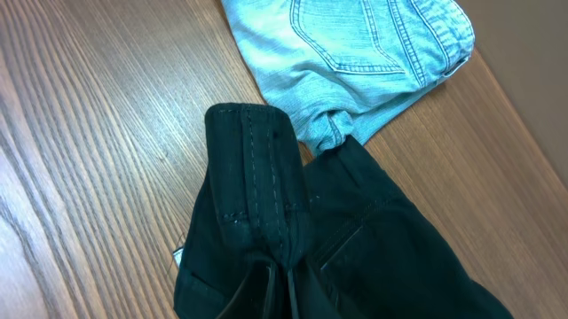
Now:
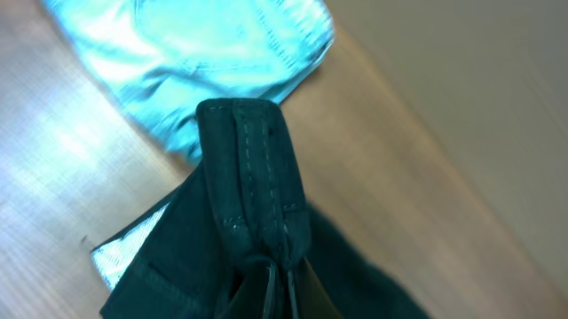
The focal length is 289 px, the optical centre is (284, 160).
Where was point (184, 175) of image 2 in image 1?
[304, 163]
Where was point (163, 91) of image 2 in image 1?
[304, 84]
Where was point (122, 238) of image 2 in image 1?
hidden
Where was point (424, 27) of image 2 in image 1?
out of view
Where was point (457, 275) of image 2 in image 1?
out of view
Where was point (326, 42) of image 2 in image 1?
[463, 57]
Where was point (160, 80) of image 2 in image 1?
[303, 74]
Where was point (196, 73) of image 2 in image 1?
[335, 72]
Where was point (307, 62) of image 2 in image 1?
[440, 74]
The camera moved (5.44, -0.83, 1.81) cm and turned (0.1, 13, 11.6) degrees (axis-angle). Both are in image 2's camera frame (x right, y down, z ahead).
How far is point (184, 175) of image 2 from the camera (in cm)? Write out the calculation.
Same point in image 1: (304, 163)
Lens distortion: small
Corrected for the turn = (304, 163) rotated by (-0.1, -13, -11.6) degrees = (239, 166)
Shift in x = 239 - 184 = 55 px
Pixels from centre = 239 - 284 = -45 px
Depth = (focal length × move right - pixels from centre × move ahead) / shift = (289 × 5.44 - (-45) × 1.81) / 55 = (1572.16 - (-81.45)) / 55 = 1653.61 / 55 = 30.1 cm
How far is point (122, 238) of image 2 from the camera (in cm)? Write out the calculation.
Same point in image 1: hidden, so can't triangulate
Estimated depth ≈ 25.6 cm
